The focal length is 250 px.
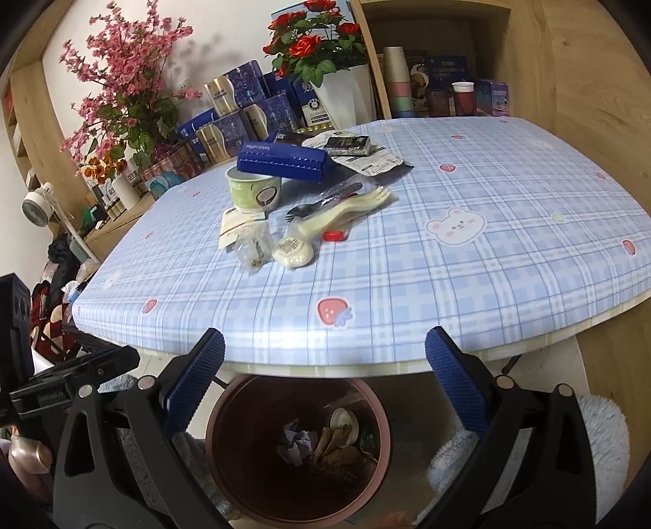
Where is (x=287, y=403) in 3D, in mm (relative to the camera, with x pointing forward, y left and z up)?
(399, 71, -259)

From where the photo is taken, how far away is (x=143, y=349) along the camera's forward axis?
255 mm

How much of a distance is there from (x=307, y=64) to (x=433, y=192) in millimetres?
467

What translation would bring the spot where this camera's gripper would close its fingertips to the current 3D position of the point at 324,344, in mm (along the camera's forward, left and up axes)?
(58, 3, -29)

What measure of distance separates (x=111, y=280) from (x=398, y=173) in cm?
58.7

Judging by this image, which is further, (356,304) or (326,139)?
(326,139)

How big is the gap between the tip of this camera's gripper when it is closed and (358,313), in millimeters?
65

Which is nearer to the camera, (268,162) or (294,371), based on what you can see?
(294,371)

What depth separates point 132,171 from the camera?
3.388 ft

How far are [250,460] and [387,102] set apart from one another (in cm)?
81.0

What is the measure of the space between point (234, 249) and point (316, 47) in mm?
496

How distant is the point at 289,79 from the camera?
709 millimetres

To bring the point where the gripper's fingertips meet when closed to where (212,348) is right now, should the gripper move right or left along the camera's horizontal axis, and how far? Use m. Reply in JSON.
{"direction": "left", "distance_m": 0.049}

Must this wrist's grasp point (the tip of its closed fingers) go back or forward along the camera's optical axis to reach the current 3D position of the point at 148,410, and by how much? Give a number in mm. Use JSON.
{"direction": "back", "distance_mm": 81}

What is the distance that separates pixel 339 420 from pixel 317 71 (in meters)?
0.752

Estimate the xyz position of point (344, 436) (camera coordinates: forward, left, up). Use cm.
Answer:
(40.1, -3.7, -34.5)

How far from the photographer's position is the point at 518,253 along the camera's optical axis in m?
0.179

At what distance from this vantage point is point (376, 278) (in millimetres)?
210

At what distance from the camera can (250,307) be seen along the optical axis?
0.225 meters

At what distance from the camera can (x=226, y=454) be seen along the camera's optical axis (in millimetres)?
267

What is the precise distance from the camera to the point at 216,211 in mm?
425

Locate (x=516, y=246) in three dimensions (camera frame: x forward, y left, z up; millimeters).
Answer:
(185, -179, 13)

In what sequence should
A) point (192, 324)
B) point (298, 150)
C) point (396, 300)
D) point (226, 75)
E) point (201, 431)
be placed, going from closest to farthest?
point (396, 300), point (192, 324), point (298, 150), point (201, 431), point (226, 75)

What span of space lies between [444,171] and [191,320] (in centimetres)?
37.5

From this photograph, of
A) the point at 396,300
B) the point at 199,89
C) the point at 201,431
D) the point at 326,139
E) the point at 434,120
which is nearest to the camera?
the point at 396,300

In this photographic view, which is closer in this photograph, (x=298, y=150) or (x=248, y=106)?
(x=298, y=150)

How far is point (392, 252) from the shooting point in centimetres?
22.7
